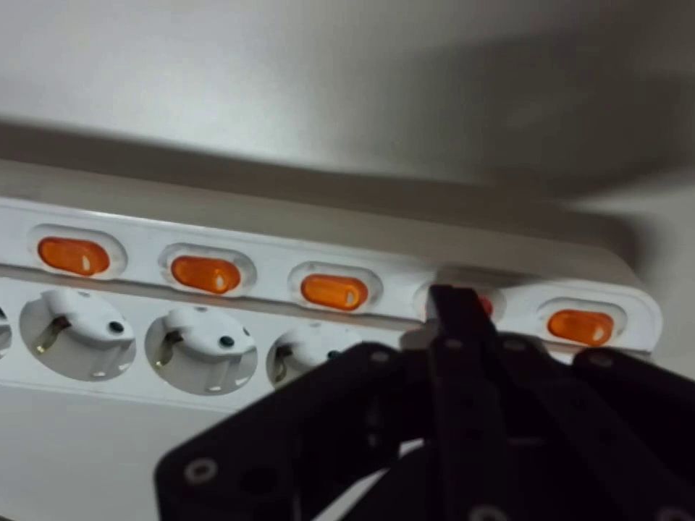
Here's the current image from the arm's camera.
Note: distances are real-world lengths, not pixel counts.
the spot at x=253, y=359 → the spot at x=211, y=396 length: 0.020 meters
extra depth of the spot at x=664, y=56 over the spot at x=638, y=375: 0.056 meters
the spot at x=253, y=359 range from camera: 0.199 meters
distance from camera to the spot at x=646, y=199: 0.195 meters
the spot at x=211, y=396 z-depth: 0.197 meters
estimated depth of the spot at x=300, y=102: 0.181 meters
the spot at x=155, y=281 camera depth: 0.179 meters
